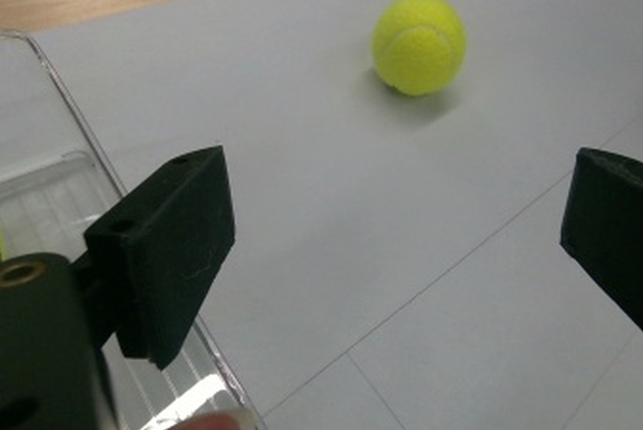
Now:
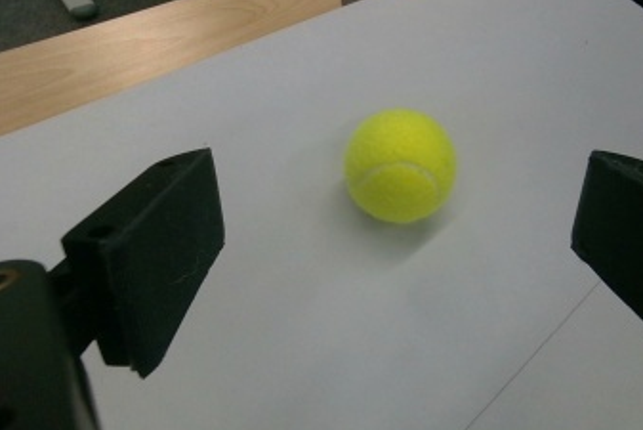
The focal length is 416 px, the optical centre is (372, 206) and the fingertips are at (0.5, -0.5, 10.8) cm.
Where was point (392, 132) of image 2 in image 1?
[414, 3]
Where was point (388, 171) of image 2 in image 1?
[411, 33]
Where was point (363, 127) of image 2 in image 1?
[389, 6]
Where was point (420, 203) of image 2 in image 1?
[438, 63]
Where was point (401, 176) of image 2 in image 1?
[422, 36]
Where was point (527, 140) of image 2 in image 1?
[528, 50]
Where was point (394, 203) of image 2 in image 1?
[415, 62]
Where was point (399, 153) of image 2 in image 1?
[420, 18]
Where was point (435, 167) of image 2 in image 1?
[450, 32]
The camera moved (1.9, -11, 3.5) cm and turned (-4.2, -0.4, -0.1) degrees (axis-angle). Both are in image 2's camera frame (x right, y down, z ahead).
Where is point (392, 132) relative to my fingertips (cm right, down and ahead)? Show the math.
Same point in image 1: (414, 3)
Lens distortion: small
With the camera's turn undone = (414, 3) rotated by (4.2, 0.4, 0.1) degrees = (419, -36)
Parallax in y = -36 - 132 = -168 px
Pixels from centre = -36 - 206 = -242 px
Depth = (focal length × move down - pixels from centre × move ahead) / parallax = (416 × (-11) - (-242) × 3.5) / (-168) = (-4576 - (-847)) / (-168) = -3729 / (-168) = 22.2 cm
Right of the camera = (x - centre x) × depth / focal length = (392 - 372) × 22.2 / 416 = 1.1 cm
Down from the camera = (y - centre y) × depth / focal length = (132 - 206) × 22.2 / 416 = -3.9 cm
Offset = (right, down, depth) - fingertips = (1.1, -3.9, 22.2) - (0.5, -0.5, 10.8) = (0.6, -3.4, 11.4) cm
Between the fingers? no
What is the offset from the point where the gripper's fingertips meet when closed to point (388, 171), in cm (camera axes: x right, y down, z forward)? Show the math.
Same point in image 1: (411, 33)
Lens distortion: small
With the camera's turn undone = (411, 33) rotated by (4.2, 0.4, 0.1) degrees = (416, -4)
Parallax in y = -4 - 171 = -175 px
Pixels from centre = -4 - 206 = -210 px
Depth = (focal length × move down - pixels from centre × move ahead) / parallax = (416 × (-11) - (-210) × 3.5) / (-175) = (-4576 - (-735)) / (-175) = -3841 / (-175) = 21.9 cm
Right of the camera = (x - centre x) × depth / focal length = (388 - 372) × 21.9 / 416 = 0.8 cm
Down from the camera = (y - centre y) × depth / focal length = (171 - 206) × 21.9 / 416 = -1.8 cm
Offset = (right, down, depth) - fingertips = (0.8, -1.8, 21.9) - (0.5, -0.5, 10.8) = (0.3, -1.3, 11.1) cm
Between the fingers? no
